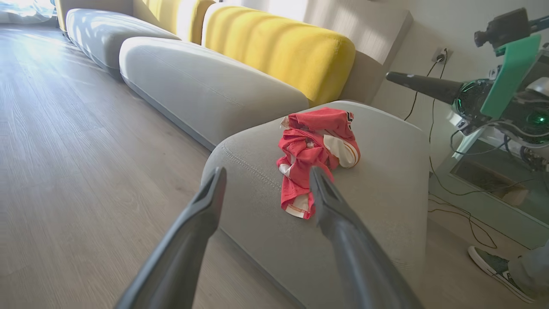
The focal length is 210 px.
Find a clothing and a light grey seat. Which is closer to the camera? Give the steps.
Clothing: at (317, 144), depth ≈ 46.4 cm
Light grey seat: at (100, 29), depth ≈ 136.4 cm
Depths: 46.4 < 136.4
Closer to the camera: clothing
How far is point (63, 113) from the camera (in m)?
1.014
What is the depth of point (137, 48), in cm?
116.4
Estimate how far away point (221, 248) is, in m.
0.652
